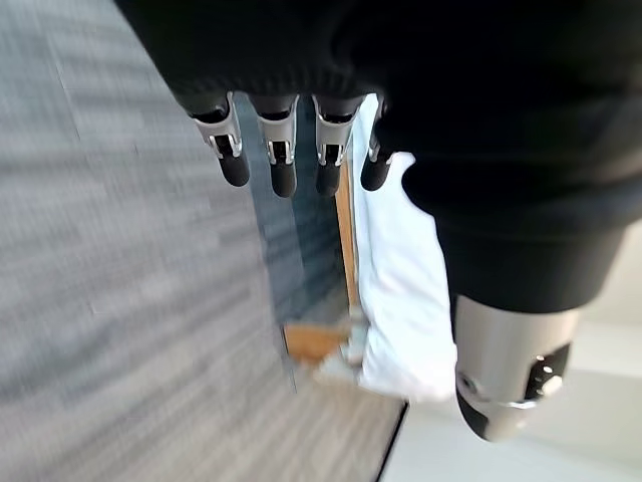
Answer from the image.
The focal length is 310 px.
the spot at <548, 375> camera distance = 8.0 centimeters
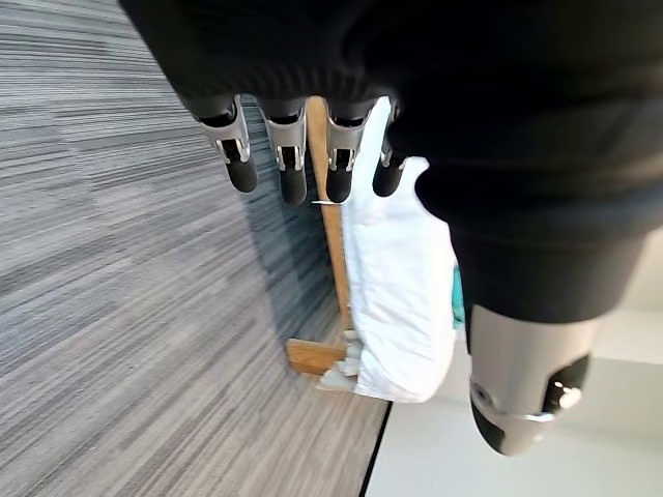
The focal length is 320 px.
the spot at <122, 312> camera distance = 63.9 centimeters
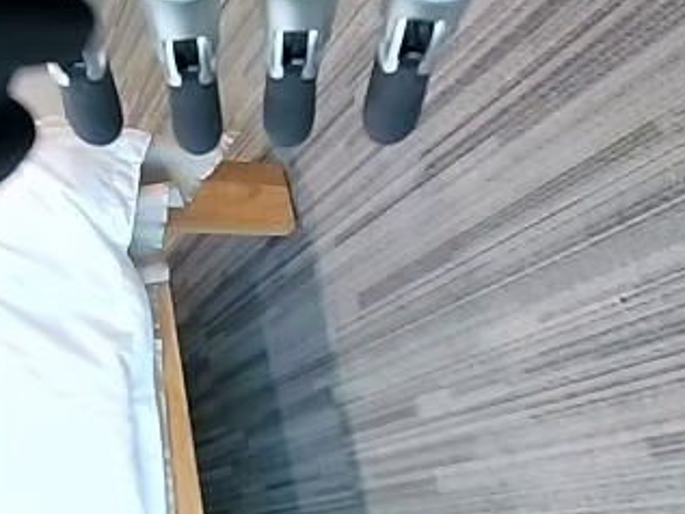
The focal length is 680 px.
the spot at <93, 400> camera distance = 79.6 centimeters
